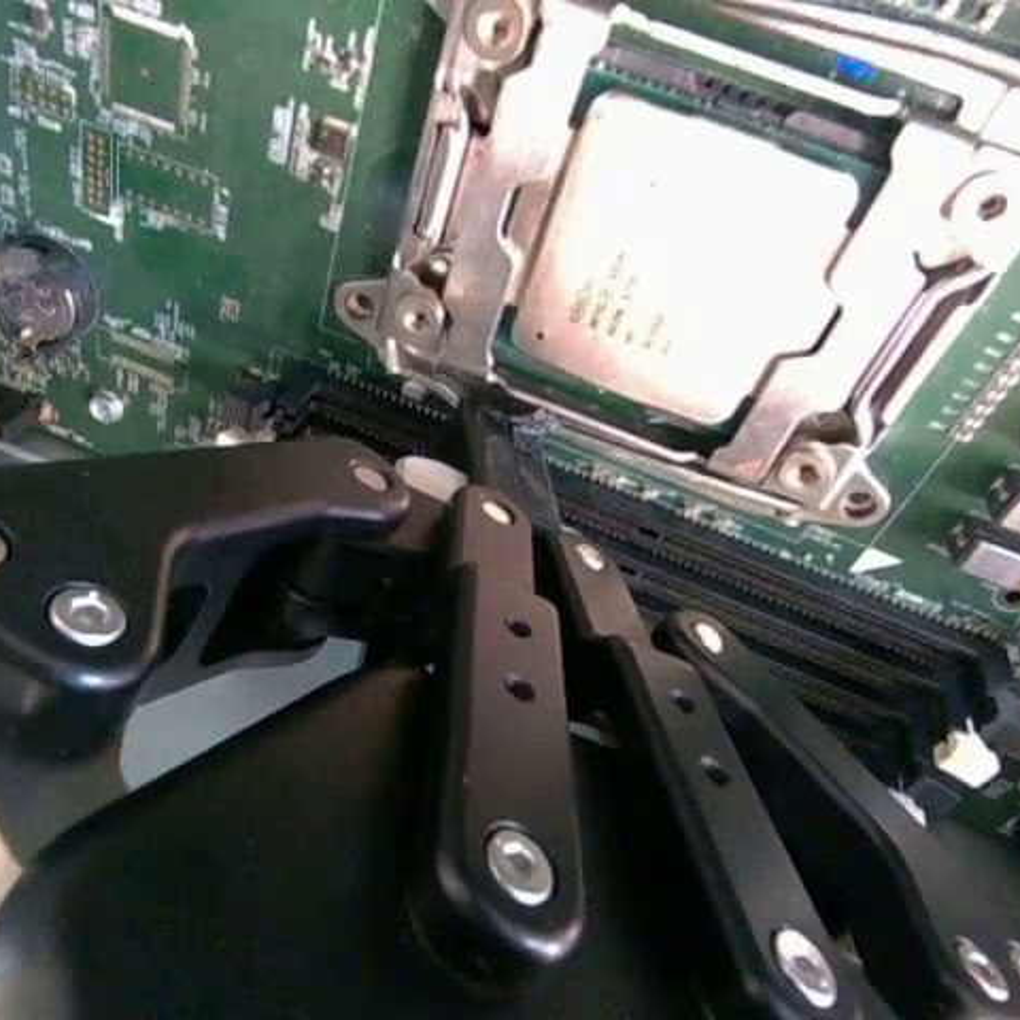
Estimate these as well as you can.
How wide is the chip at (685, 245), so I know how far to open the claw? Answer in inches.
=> 1.7 inches
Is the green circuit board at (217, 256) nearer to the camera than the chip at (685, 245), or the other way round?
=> the chip
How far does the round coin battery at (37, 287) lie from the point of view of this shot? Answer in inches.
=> 6.6 inches
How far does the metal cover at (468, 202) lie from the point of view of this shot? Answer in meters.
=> 0.129 meters
